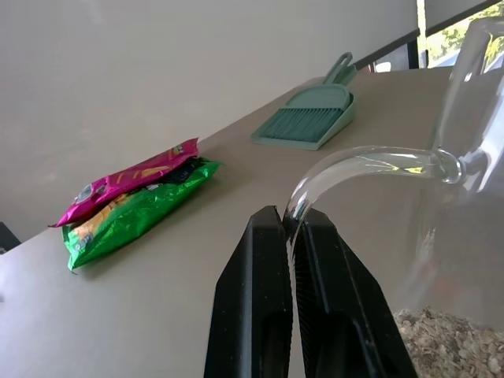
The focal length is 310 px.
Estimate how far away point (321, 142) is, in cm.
38.4
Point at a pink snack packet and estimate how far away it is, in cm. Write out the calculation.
Pixel: (129, 179)
Edge pixels: (62, 215), (197, 142)
Size in the image = √((197 − 62)² + (215 − 142)²) = 153 px
Actual size ≈ 20.3 cm
Distance from the camera = focal length × actual size ÷ size in the image = 310 × 20.3 ÷ 153 = 41.1 cm
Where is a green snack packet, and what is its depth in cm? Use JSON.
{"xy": [138, 211], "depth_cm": 33.8}
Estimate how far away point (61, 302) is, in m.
0.283
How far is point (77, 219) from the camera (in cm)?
37.5
